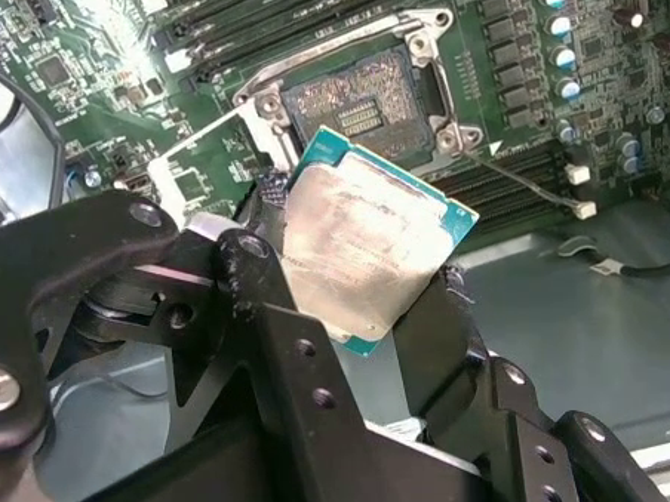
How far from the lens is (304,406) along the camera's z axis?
0.245 feet

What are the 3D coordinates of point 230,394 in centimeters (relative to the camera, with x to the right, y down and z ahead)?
(-1.7, 2.3, 9.1)

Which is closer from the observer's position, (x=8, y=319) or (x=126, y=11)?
(x=8, y=319)

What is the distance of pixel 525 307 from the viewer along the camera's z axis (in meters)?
0.278

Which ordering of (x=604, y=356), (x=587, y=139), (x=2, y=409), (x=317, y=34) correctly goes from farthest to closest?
(x=587, y=139), (x=317, y=34), (x=604, y=356), (x=2, y=409)

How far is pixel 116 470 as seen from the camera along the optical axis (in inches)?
11.02

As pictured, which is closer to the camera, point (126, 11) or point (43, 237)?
point (43, 237)

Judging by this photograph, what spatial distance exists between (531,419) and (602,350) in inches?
6.06

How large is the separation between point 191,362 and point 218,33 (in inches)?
7.28

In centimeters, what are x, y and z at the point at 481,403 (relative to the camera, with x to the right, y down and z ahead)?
(2.7, 2.9, 11.0)

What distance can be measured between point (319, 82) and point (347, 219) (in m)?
0.142

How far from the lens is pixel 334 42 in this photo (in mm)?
261

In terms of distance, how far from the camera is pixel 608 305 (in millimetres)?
260

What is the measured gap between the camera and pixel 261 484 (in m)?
0.069

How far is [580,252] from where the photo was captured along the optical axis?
0.294 meters

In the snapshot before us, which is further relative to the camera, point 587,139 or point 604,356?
point 587,139

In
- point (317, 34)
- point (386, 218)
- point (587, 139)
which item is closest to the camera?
point (386, 218)

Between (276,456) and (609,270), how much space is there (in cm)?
24.4

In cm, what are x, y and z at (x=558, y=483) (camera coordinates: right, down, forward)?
(3.3, 3.5, 8.7)

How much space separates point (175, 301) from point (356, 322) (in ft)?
0.193

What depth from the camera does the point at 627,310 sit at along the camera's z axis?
25.3 centimetres

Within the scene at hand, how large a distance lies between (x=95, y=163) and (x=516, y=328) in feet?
0.709

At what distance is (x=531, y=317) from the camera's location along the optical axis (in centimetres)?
27.1
